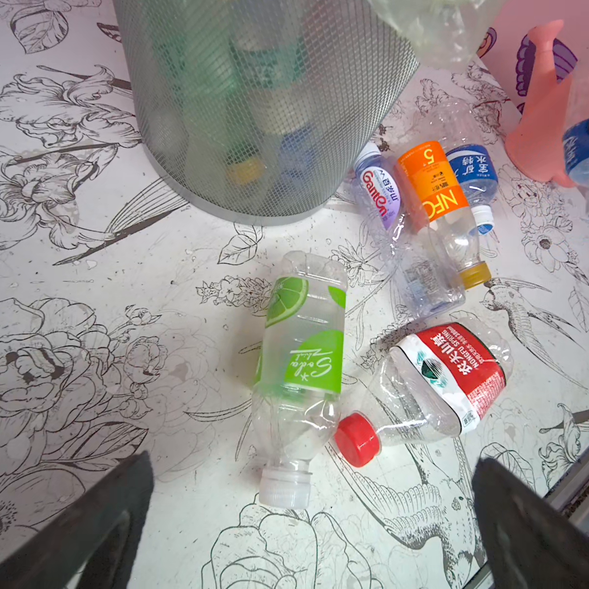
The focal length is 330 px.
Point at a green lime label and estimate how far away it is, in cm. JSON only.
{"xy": [314, 369], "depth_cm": 22.1}
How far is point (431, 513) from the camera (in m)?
0.266
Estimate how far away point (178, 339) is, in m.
0.254
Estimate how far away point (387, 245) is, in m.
0.342
